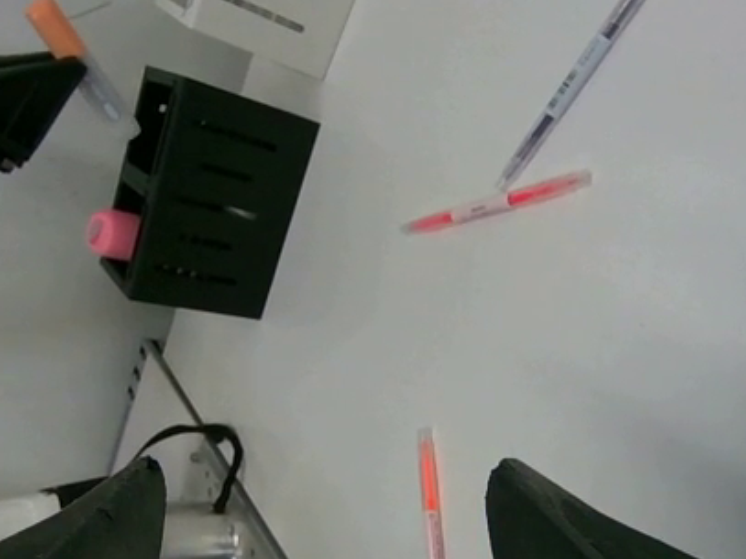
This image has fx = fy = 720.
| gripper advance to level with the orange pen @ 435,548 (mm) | 130 |
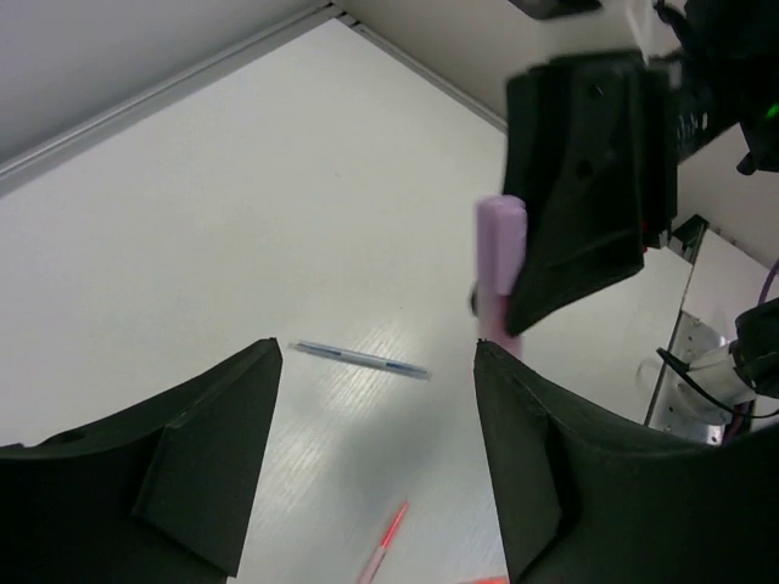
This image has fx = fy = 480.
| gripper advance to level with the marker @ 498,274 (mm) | 59 |
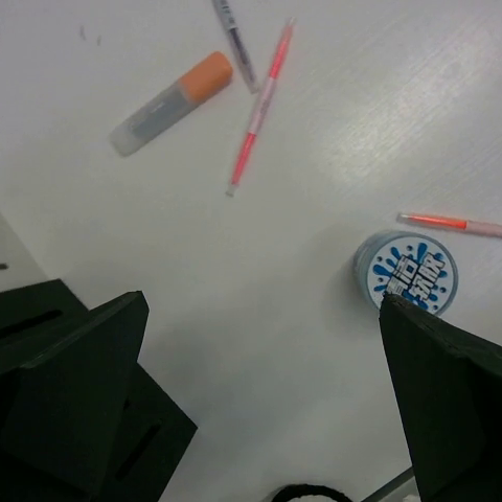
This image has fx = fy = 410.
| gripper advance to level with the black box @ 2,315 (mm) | 70 |
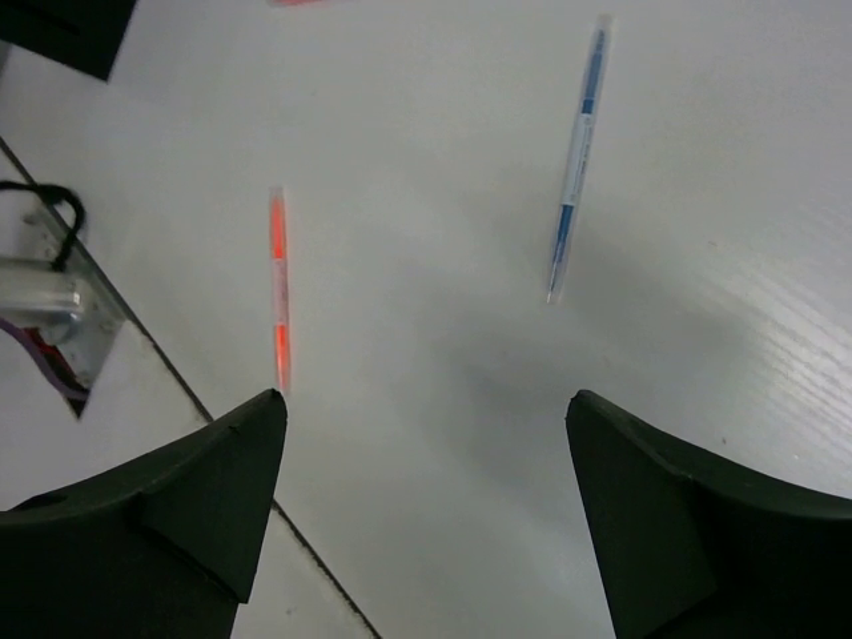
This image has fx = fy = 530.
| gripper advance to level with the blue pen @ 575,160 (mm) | 169 |
